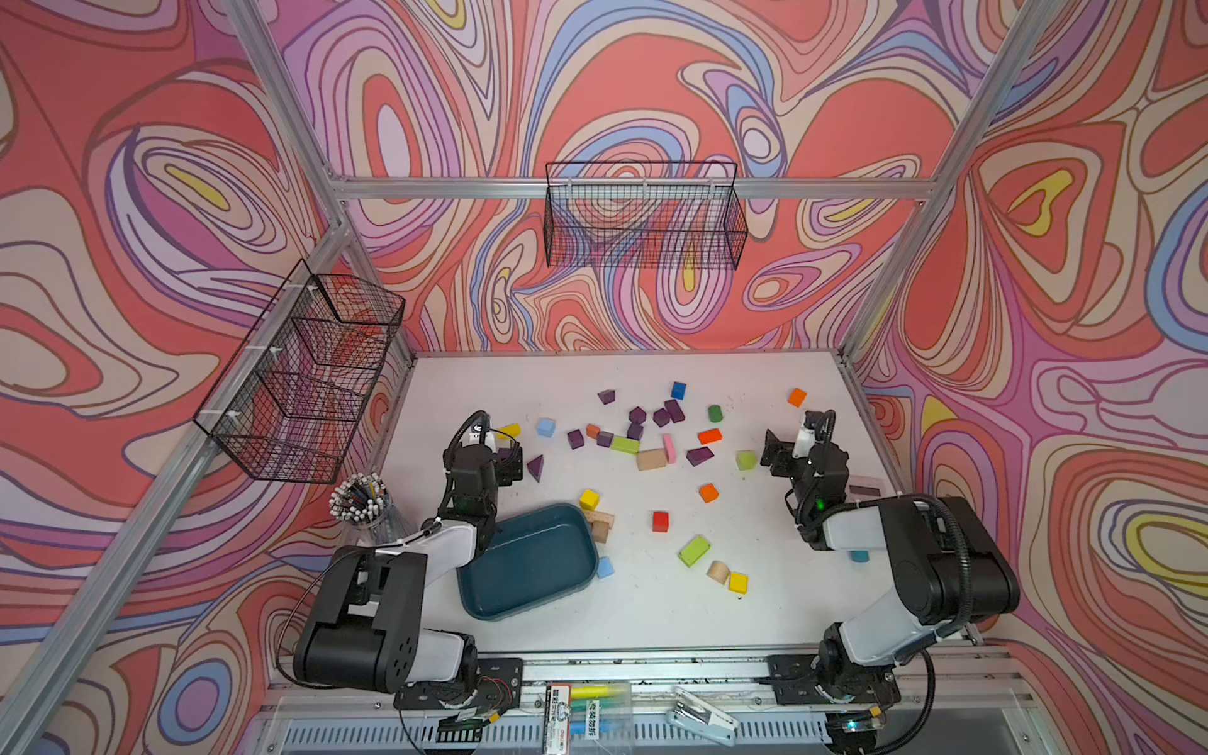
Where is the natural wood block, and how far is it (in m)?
(647, 460), 1.016 m
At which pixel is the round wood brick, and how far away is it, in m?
(718, 570), 0.861 m
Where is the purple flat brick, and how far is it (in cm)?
(696, 456), 101.8 cm
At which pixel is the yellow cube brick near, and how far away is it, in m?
(738, 583), 0.850 m
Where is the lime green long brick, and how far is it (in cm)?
(631, 446), 104.4 cm
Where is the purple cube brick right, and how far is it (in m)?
(676, 412), 1.096 m
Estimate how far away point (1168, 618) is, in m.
0.552
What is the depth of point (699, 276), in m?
1.100
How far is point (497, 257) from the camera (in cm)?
105.2
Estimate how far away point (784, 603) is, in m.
0.835
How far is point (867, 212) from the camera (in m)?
0.974
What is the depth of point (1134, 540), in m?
0.583
